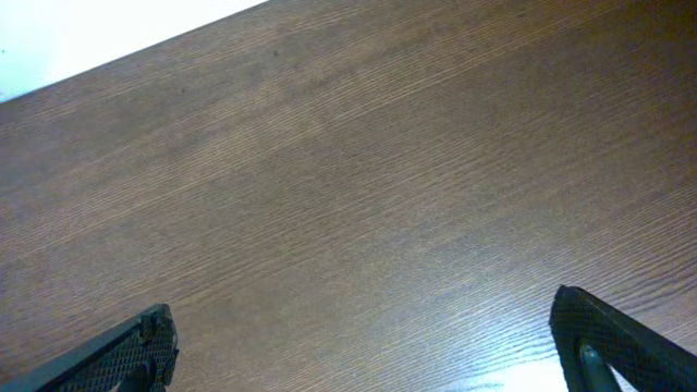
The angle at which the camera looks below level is 82 deg.
